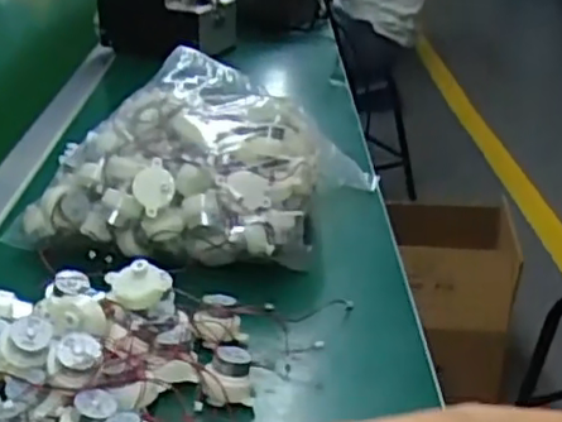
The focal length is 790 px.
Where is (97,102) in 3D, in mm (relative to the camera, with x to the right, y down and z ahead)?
(-250, -147, 1081)

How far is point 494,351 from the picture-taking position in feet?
4.815

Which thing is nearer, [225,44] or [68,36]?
[225,44]

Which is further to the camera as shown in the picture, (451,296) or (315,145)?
(451,296)

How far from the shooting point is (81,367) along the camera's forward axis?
449 mm

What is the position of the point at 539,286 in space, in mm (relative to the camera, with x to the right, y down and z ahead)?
(489, 142, 1470)

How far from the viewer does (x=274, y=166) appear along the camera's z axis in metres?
0.619

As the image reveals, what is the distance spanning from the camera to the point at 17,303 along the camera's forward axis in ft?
1.764

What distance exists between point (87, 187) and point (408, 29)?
1710 millimetres

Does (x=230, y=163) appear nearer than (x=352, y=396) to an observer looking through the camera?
No

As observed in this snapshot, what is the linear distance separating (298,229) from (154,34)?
2.263 feet

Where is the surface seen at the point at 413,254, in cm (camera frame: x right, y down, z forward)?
(25.2, 8.3, 148.8)

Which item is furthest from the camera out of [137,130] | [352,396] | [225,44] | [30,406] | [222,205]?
[225,44]

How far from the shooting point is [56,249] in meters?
0.639

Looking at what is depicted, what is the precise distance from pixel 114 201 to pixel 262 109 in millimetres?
139

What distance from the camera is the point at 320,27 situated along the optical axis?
4.542 feet

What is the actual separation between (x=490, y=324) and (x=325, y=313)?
0.974 m

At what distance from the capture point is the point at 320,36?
133.4 centimetres

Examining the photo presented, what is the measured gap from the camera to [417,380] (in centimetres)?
52.5

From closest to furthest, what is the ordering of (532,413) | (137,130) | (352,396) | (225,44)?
(532,413) → (352,396) → (137,130) → (225,44)

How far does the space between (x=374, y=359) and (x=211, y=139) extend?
21.0 cm

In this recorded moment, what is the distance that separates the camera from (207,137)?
613 mm

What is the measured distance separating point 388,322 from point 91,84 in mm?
663
